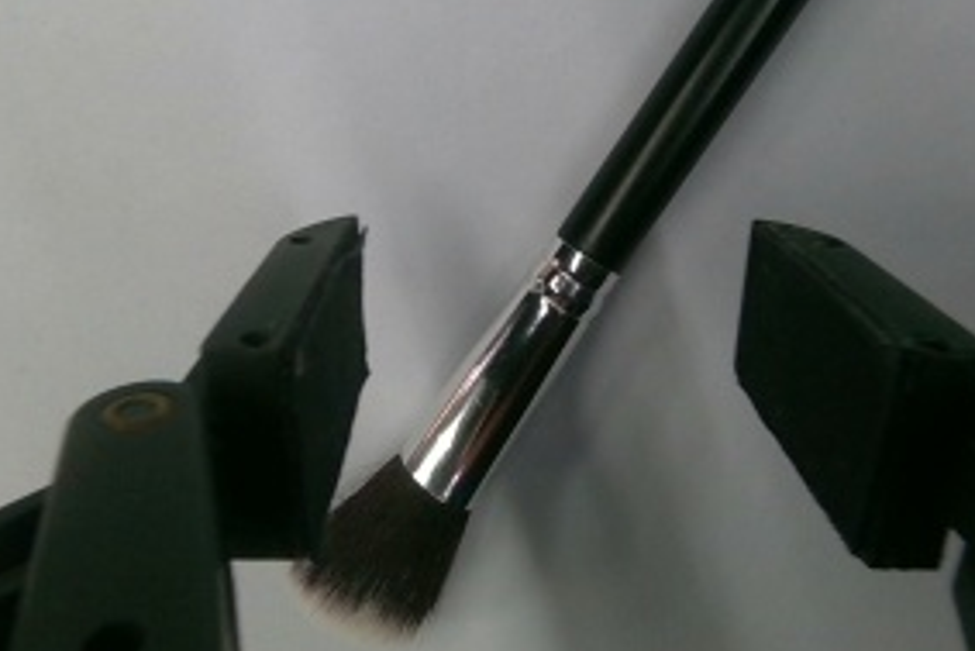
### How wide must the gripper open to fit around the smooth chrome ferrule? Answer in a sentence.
The real width of the smooth chrome ferrule is roughly 0.013 m.

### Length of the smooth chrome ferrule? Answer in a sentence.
The longest side of the smooth chrome ferrule is approximately 0.047 m.

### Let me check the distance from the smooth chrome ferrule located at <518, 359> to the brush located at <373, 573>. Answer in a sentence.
The actual distance between the smooth chrome ferrule located at <518, 359> and the brush located at <373, 573> is close to 0.046 m.

